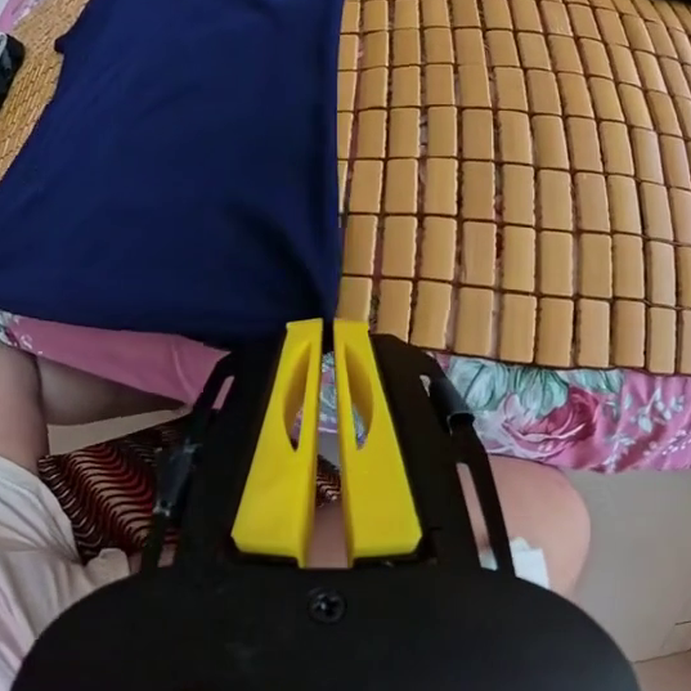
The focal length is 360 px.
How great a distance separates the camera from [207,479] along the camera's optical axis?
0.224ft

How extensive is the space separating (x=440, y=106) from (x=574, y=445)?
23.2 cm

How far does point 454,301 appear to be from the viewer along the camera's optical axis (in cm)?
20.0

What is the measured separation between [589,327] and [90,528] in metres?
0.497

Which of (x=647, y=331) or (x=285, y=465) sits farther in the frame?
(x=647, y=331)

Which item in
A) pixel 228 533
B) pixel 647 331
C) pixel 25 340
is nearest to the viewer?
pixel 228 533

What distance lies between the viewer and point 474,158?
195 millimetres

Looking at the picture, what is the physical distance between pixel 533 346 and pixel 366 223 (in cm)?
12.3

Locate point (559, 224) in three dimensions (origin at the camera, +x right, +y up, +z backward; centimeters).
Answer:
(12.5, 6.8, -18.2)

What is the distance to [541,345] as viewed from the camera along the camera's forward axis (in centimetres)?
18.7

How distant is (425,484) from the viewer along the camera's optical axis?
69 mm

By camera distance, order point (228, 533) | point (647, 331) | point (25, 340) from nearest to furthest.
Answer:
1. point (228, 533)
2. point (647, 331)
3. point (25, 340)

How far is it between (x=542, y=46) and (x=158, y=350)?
0.367 meters

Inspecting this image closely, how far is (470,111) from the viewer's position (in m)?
0.194

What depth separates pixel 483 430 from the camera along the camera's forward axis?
0.677 ft

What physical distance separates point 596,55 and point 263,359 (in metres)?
0.297

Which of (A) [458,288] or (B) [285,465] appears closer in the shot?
(B) [285,465]

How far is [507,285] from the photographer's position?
19.1cm

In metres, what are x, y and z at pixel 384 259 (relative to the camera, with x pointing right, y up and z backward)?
(0.023, 0.051, -0.210)

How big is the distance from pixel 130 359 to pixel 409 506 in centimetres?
29.0

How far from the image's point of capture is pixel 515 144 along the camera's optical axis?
0.188 m

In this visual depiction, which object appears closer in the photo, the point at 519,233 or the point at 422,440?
the point at 422,440

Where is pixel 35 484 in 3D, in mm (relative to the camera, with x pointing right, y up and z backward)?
(-356, -168, -307)
